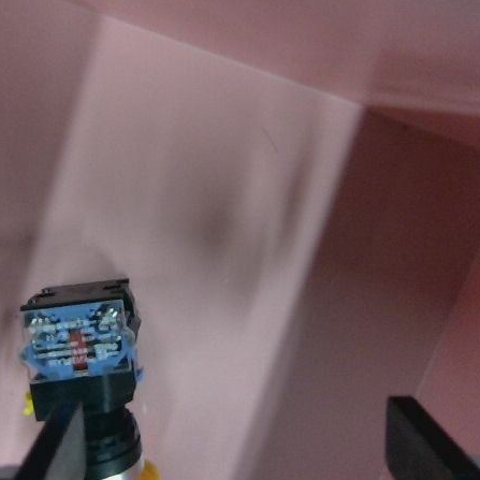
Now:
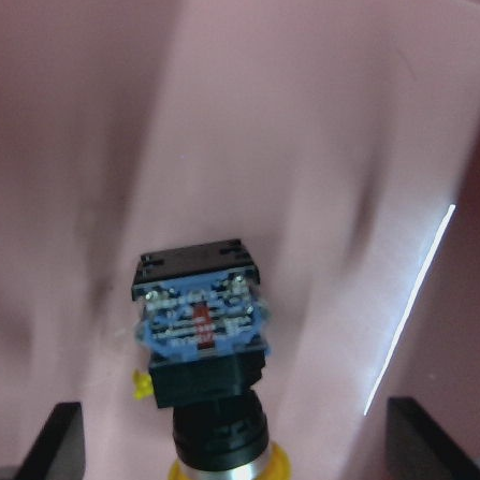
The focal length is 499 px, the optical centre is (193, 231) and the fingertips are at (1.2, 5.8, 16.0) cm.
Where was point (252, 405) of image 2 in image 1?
[126, 424]
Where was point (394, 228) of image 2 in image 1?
[262, 277]
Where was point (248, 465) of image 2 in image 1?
[118, 476]
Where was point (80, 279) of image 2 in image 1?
out of view
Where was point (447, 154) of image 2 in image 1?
[303, 214]
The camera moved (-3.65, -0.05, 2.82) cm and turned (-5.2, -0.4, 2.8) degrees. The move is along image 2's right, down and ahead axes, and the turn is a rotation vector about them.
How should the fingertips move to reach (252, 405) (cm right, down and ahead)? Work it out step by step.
Match in image 1: (126, 424)
Lens distortion: small
Corrected for the turn = (126, 424) rotated by (5.2, 0.4, -2.8) degrees = (140, 376)
Parallax in x = 140 - 252 = -112 px
Pixels from centre = 140 - 193 = -53 px
Depth = (focal length * move right - pixels from centre * move ahead) / parallax = (499 * (-3.65) - (-53) * 2.82) / (-112) = (-1821.35 - (-149.46)) / (-112) = -1671.89 / (-112) = 14.9 cm
Right of the camera = (x - centre x) * depth / focal length = (252 - 193) * 14.9 / 499 = 1.8 cm
Down from the camera = (y - centre y) * depth / focal length = (405 - 231) * 14.9 / 499 = 5.2 cm
From the fingertips = (right, down, depth) - fingertips = (1.8, 5.2, 14.9) - (1.2, 5.8, 16.0) = (0.6, -0.6, -1.1) cm
Would closing now pinch that exact spot? yes
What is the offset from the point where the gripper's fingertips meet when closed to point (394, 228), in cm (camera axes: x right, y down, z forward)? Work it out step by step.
Match in image 1: (262, 277)
Lens distortion: small
Corrected for the turn = (262, 277) rotated by (5.2, 0.4, -2.8) degrees = (266, 228)
Parallax in x = 266 - 394 = -128 px
Pixels from centre = 266 - 193 = 73 px
Depth = (focal length * move right - pixels from centre * move ahead) / parallax = (499 * (-3.65) - 73 * 2.82) / (-128) = (-1821.35 - 205.86) / (-128) = -2027.21 / (-128) = 15.8 cm
Right of the camera = (x - centre x) * depth / focal length = (394 - 193) * 15.8 / 499 = 6.4 cm
Down from the camera = (y - centre y) * depth / focal length = (228 - 231) * 15.8 / 499 = -0.1 cm
From the fingertips = (right, down, depth) - fingertips = (6.4, -0.1, 15.8) - (1.2, 5.8, 16.0) = (5.2, -5.9, -0.2) cm
Would closing now pinch that exact spot? no
